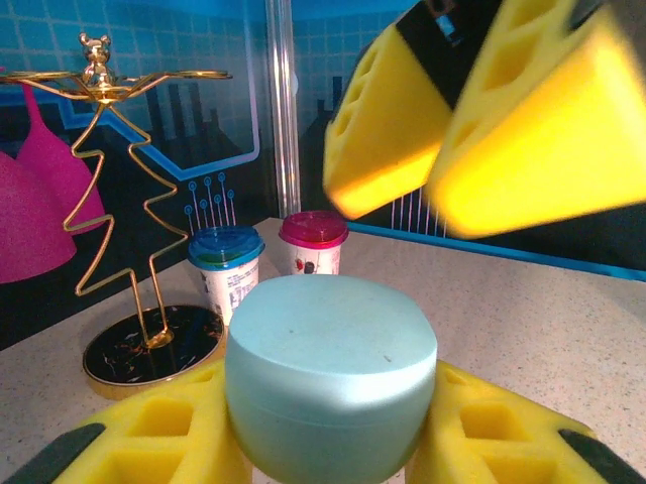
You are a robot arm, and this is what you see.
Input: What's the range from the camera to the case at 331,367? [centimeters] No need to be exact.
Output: Roughly 6 cm.
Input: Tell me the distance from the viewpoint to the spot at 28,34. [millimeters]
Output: Roughly 452 mm.
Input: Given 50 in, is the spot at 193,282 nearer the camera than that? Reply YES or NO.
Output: YES.
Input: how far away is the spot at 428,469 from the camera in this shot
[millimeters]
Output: Roughly 63 mm.
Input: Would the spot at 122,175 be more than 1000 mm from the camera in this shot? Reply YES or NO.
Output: NO.
